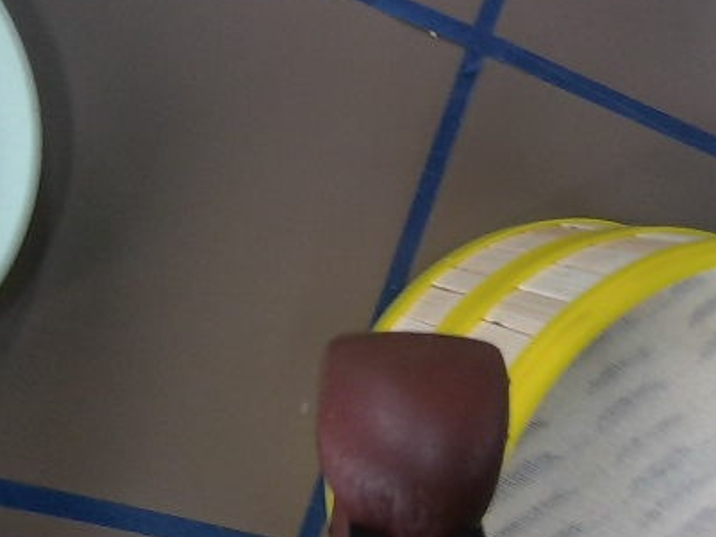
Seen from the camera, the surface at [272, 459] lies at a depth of 35.4 cm.
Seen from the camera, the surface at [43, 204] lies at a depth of 31.8 cm.
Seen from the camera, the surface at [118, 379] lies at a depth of 33.2 cm.
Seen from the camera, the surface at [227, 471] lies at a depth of 34.8 cm.
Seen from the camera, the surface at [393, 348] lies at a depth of 14.6 cm.
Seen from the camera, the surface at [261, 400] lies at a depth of 35.1 cm.
